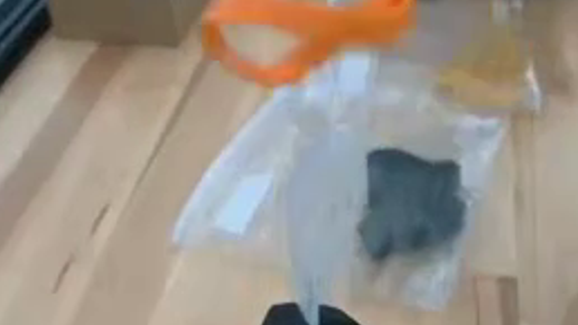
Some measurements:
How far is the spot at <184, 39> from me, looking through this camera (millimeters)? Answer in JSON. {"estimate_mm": 570}
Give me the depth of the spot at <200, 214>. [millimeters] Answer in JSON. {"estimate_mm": 415}
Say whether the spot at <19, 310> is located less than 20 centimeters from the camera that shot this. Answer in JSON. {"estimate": false}
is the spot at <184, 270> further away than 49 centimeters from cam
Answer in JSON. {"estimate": false}
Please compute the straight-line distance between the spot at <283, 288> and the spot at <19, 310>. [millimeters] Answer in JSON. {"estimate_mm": 138}
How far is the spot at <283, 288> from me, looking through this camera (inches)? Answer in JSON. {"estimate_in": 14.6}
